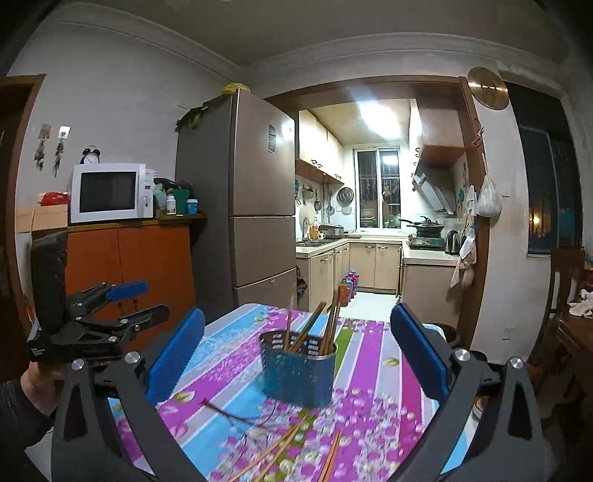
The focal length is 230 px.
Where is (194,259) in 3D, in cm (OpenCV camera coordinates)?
(-60.7, 8.3, 124.1)

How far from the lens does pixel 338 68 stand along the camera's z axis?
1.338 meters

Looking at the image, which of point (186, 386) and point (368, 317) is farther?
point (368, 317)

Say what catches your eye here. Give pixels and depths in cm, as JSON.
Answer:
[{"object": "thin dark stick", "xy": [230, 413], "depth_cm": 33.8}, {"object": "microwave", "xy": [111, 193], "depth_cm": 68.0}, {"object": "metal utensil holder", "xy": [297, 375], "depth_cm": 35.6}]

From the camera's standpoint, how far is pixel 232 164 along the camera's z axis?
3.322 feet

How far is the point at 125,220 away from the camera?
754 mm

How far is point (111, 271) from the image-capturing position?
27.47 inches

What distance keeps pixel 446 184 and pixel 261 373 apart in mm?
2283

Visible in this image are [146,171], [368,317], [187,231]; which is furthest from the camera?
[368,317]

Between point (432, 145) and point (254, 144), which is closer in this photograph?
point (254, 144)

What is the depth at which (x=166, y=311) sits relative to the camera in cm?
18.8

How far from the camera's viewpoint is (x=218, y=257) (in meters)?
1.123

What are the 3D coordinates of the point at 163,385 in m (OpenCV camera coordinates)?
(-0.054, 0.056, 0.067)

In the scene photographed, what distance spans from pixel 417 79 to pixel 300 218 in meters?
2.201

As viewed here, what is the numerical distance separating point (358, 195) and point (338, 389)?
3.524m

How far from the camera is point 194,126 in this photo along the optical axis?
46.39 inches

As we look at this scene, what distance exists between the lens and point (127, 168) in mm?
714

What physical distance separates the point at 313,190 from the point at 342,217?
695 mm
